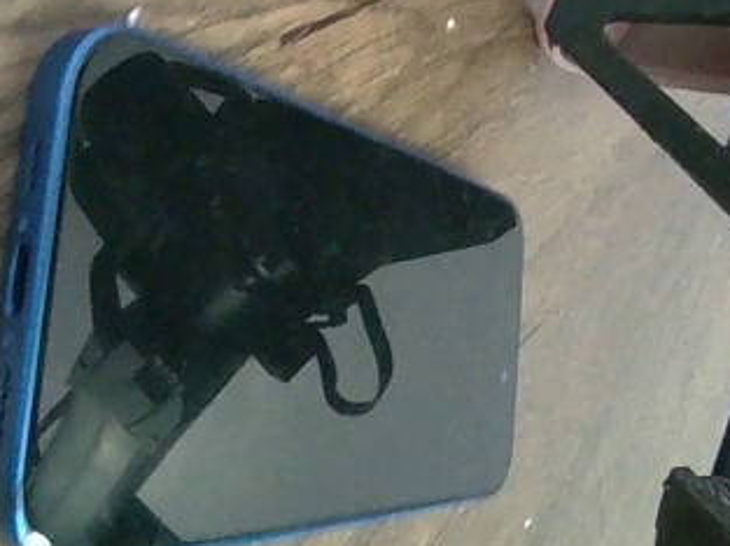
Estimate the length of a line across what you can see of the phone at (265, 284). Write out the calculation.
Actual size ≈ 7.1 cm
Edges: (234, 543), (289, 96)
Size in the image = √((289 - 234)² + (543 - 96)²) = 450 px
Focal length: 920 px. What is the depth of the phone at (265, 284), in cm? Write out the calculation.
Depth = focal length · actual size / size in the image = 920 · 7.1 / 450 = 14.5 cm
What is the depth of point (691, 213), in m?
0.432
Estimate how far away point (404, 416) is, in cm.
18.3
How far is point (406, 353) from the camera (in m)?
0.184
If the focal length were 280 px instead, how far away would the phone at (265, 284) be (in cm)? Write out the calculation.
Depth = focal length · actual size / size in the image = 280 · 7.1 / 450 = 4.4 cm
